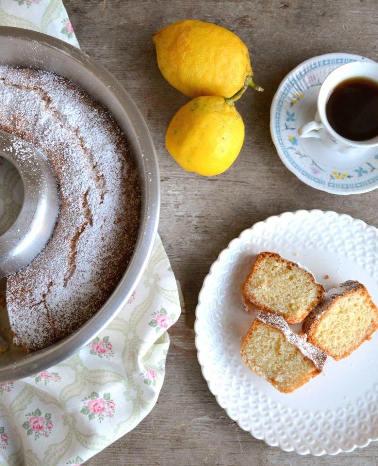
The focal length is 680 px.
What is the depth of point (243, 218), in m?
0.612
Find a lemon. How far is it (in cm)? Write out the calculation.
Position in the image: (202, 58)
Edge pixels: (152, 39), (261, 89)
Size in the image = √((261 - 152)² + (89 - 39)²) = 120 px
True size ≈ 9.8 cm
Distance = focal length × true size / size in the image = 680 × 9.8 / 120 = 55.5 cm
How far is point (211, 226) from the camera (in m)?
0.612
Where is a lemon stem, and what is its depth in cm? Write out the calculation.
Position in the image: (243, 90)
Edge pixels: (227, 102), (253, 82)
Size in the image = √((253 - 227)² + (102 - 82)²) = 33 px
True size ≈ 2.7 cm
Distance = focal length × true size / size in the image = 680 × 2.7 / 33 = 55.6 cm
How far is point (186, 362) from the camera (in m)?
0.612
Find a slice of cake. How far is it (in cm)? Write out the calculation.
Position in the image: (280, 353)
Edge pixels: (249, 330), (311, 377)
Size in the image = √((311 - 249)² + (377 - 330)²) = 78 px
True size ≈ 6.8 cm
Distance = focal length × true size / size in the image = 680 × 6.8 / 78 = 59.3 cm
